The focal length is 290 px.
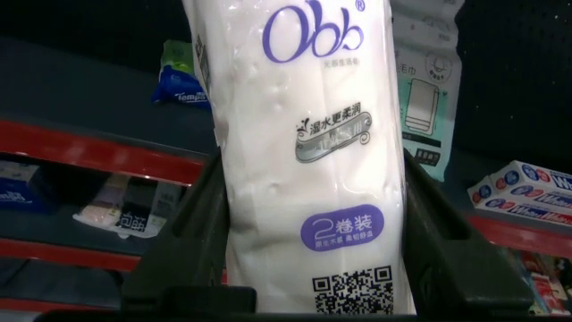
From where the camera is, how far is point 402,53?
433mm

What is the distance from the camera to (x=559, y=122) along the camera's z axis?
1.983 feet

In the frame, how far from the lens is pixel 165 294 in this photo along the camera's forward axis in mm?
66

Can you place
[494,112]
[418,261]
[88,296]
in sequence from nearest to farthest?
[418,261] < [494,112] < [88,296]

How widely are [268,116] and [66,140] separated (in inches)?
13.85

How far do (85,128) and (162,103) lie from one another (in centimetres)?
9.7

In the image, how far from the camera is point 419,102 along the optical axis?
436 mm

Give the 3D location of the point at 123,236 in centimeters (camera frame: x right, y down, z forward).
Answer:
(-36.1, 17.1, 67.4)

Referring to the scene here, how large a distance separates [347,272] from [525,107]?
69.3cm

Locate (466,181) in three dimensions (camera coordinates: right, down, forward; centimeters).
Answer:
(30.8, 3.3, 49.3)

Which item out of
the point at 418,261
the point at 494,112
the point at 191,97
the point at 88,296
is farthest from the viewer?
the point at 88,296

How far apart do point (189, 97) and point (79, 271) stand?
0.86m

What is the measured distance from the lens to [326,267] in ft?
0.30

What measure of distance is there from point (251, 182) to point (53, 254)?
2.494 feet

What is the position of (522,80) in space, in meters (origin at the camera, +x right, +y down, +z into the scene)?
(0.458, -0.155, 0.563)

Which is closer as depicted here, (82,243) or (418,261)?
(418,261)

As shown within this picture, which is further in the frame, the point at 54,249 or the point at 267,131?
the point at 54,249

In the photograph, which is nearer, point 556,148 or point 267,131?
point 267,131

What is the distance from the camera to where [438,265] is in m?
0.08

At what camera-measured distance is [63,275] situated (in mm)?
924

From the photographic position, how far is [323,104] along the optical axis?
88mm

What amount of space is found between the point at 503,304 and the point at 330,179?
0.162ft

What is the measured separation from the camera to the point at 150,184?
720 millimetres
